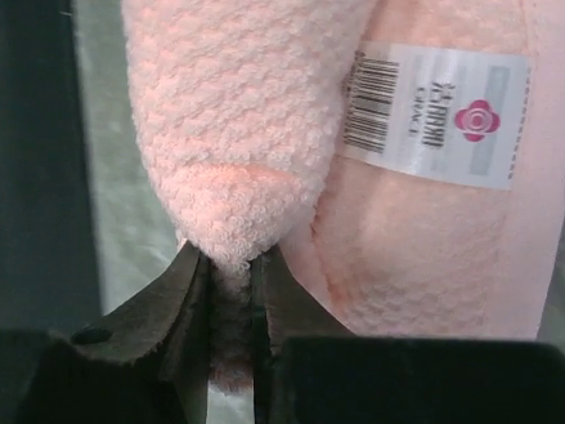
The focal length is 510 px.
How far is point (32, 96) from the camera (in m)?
0.210
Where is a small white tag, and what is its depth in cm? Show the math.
Position in the image: (436, 114)
Edges: (427, 178), (440, 50)
Size in pixels = sqrt((440 - 427)^2 + (178 - 50)^2) = 129 px
Physical size ≈ 3.0 cm
Distance from the camera = focal length * physical size / size in pixels = 510 * 3.0 / 129 = 11.9 cm
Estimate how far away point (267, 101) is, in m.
0.112
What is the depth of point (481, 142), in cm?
11.7
